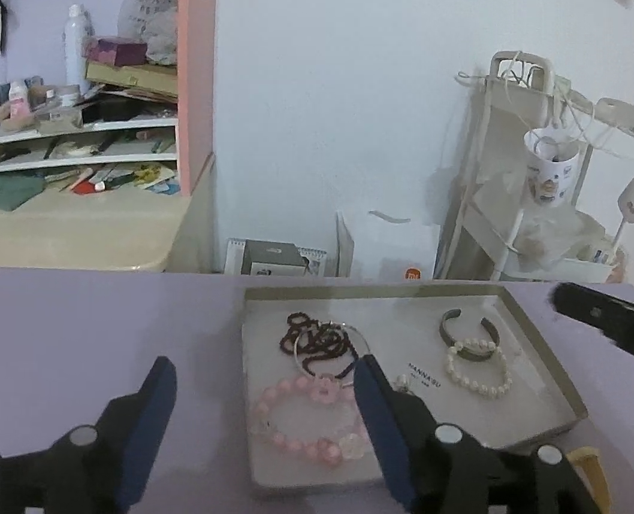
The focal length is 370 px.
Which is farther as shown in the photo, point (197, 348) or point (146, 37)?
point (146, 37)

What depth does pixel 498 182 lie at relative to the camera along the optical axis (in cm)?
68.0

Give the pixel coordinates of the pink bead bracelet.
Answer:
(309,424)

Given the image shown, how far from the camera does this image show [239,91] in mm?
697

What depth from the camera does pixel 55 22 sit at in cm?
50.8

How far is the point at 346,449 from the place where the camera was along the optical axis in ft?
0.77

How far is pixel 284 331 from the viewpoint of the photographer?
32.5 cm

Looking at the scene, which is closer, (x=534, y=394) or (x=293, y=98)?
(x=534, y=394)

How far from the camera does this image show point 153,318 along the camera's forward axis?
313 mm

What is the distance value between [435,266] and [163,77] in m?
0.77

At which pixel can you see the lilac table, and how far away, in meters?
(29,337), 0.259 meters

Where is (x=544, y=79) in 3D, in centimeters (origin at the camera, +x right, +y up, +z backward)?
(40.2, 30.4, -49.2)

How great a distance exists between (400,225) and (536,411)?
2.004 feet

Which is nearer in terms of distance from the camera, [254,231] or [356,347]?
[356,347]

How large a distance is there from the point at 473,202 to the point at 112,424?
2.676 ft

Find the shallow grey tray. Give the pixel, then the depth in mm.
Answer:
(542,355), 320 mm

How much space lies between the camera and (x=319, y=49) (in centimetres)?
66.7

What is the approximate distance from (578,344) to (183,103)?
62.0cm

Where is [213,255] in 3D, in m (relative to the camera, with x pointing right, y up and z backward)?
(-0.258, 0.006, -0.896)

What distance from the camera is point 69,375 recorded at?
240 mm
